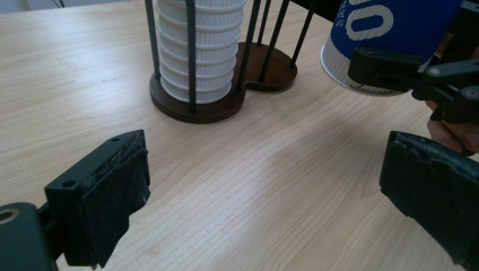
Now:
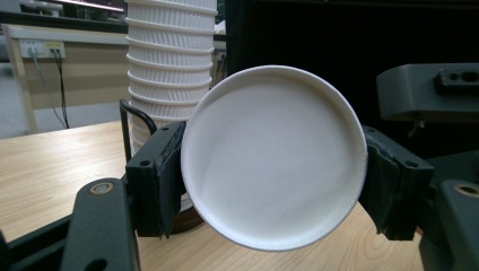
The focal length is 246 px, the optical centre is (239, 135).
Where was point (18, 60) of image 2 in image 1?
out of view
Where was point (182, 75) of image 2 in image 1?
out of view
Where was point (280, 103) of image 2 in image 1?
out of view
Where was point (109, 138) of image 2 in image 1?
[121, 20]
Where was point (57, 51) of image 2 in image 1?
out of view
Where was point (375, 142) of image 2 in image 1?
on the gripper
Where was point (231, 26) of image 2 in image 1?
out of view
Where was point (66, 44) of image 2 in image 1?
out of view
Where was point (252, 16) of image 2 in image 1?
out of view
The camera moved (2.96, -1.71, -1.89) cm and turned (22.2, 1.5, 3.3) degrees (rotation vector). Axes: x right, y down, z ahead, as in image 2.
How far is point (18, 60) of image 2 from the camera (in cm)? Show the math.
Match in image 1: out of view, so can't triangulate
Depth ≈ 113.0 cm
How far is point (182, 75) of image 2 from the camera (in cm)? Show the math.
Match in image 1: out of view, so can't triangulate
Depth ≈ 21.0 cm
